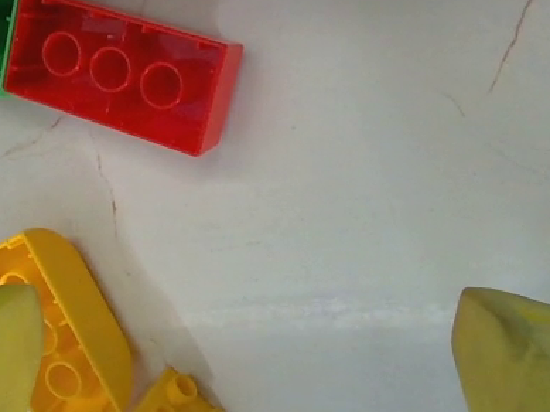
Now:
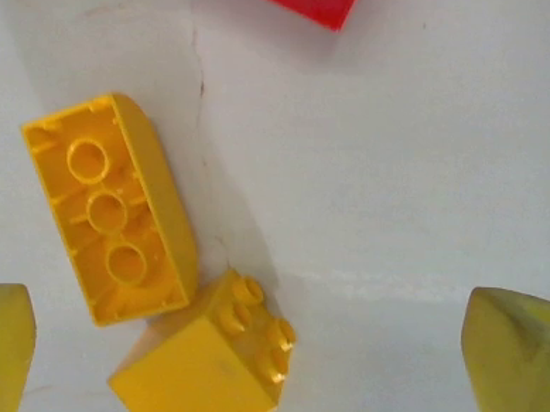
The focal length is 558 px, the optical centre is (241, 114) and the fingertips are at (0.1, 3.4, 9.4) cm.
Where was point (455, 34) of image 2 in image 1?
[321, 131]
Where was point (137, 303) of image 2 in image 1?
out of view
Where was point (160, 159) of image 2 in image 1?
[82, 278]
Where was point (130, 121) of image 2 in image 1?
[46, 251]
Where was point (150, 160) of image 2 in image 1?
[71, 283]
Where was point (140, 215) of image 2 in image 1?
[67, 335]
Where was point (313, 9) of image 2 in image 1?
[174, 139]
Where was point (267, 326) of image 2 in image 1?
out of view
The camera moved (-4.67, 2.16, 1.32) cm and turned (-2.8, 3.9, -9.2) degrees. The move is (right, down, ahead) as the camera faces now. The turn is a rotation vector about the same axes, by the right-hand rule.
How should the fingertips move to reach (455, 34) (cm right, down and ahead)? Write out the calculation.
In image 1: (321, 131)
Lens distortion: small
With the camera's turn undone = (321, 131) rotated by (2.8, -3.9, 9.2) degrees = (281, 113)
Parallax in x = 281 - 455 = -174 px
Pixels from centre = 281 - 241 = 40 px
Depth = (focal length · move right - pixels from centre · move ahead) / parallax = (558 · (-4.67) - 40 · 1.32) / (-174) = (-2605.86 - 52.8) / (-174) = -2658.66 / (-174) = 15.3 cm
Right of the camera = (x - centre x) · depth / focal length = (455 - 241) · 15.3 / 558 = 5.9 cm
Down from the camera = (y - centre y) · depth / focal length = (34 - 114) · 15.3 / 558 = -2.2 cm
Offset = (right, down, depth) - fingertips = (5.9, -2.2, 15.3) - (0.1, 3.4, 9.4) = (5.8, -5.6, 5.9) cm
Would closing now pinch that exact spot? no
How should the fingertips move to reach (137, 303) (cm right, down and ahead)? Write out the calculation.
In image 1: out of view, so can't triangulate
Depth by eye ≈ 16.3 cm
Right of the camera = (x - centre x) · depth / focal length = (137 - 241) · 16.3 / 558 = -3.0 cm
Down from the camera = (y - centre y) · depth / focal length = (303 - 114) · 16.3 / 558 = 5.5 cm
Offset = (right, down, depth) - fingertips = (-3.0, 5.5, 16.3) - (0.1, 3.4, 9.4) = (-3.1, 2.1, 6.9) cm
Would closing now pinch that exact spot? no
